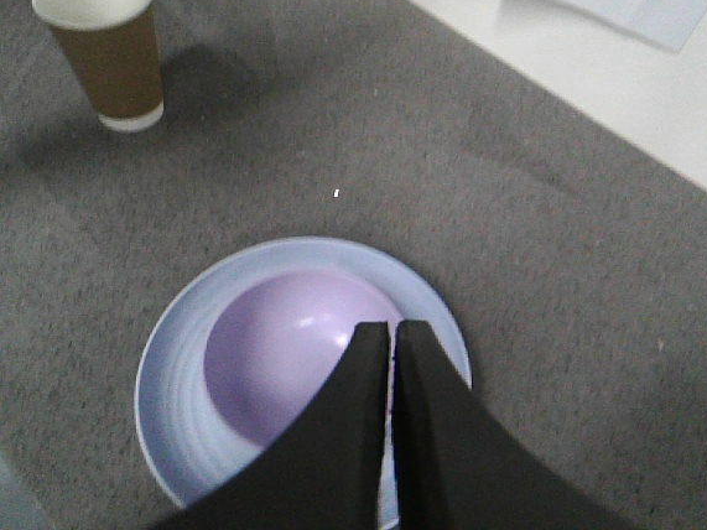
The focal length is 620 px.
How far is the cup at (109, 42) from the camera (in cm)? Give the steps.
Actual size ≈ 8.2 cm
Endpoints: (70, 66), (152, 17)
Apparent size = sqrt((152 - 70)^2 + (66 - 17)^2) = 96 px
Depth = focal length * actual size / apparent size = 620 * 8.2 / 96 = 53.0 cm
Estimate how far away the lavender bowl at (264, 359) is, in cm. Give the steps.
Actual size ≈ 12.5 cm
Endpoints: (215, 406), (354, 276)
Apparent size = sqrt((354 - 215)^2 + (406 - 276)^2) = 190 px
Depth = focal length * actual size / apparent size = 620 * 12.5 / 190 = 40.8 cm
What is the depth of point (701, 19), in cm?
52.5
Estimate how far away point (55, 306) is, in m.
0.471
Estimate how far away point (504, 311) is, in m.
0.508
